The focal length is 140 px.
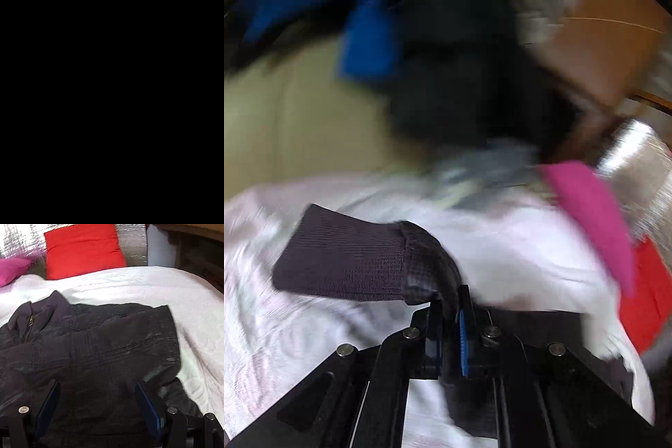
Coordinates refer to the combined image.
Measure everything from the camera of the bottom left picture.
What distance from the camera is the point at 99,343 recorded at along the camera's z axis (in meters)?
0.19

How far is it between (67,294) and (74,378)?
28.1 cm

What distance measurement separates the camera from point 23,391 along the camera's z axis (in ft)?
0.50

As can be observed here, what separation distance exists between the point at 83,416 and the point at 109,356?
0.08 m

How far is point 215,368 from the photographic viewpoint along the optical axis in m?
0.17

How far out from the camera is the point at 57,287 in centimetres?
45.3

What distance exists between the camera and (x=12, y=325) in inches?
10.93

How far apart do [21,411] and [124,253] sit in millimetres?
899

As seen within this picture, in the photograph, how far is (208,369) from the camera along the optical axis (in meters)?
0.18

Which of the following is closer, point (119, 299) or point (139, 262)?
point (119, 299)

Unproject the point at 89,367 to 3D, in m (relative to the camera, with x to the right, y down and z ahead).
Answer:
(-0.027, 0.039, 0.171)

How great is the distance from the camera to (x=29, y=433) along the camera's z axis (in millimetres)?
51

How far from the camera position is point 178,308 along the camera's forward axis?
285 mm

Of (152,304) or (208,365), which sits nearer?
(208,365)

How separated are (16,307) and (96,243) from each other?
0.48m

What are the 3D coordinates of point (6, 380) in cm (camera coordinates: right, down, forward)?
(-16.5, 6.9, 16.9)

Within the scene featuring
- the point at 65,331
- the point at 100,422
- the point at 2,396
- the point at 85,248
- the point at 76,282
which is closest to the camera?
the point at 100,422
